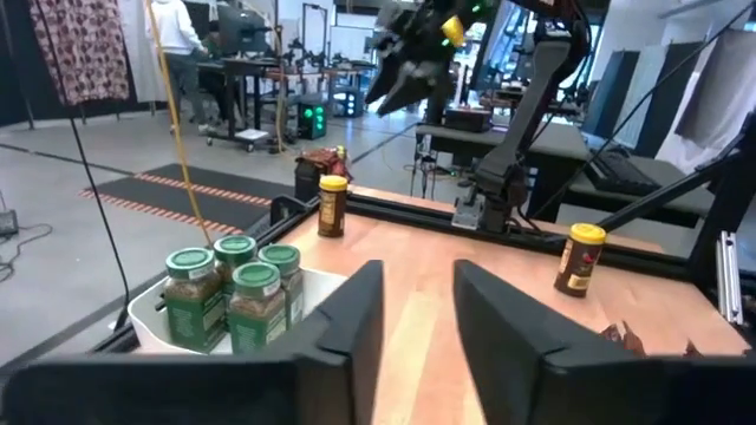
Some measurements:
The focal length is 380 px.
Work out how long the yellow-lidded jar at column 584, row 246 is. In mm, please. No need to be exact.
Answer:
My estimate is 113 millimetres.
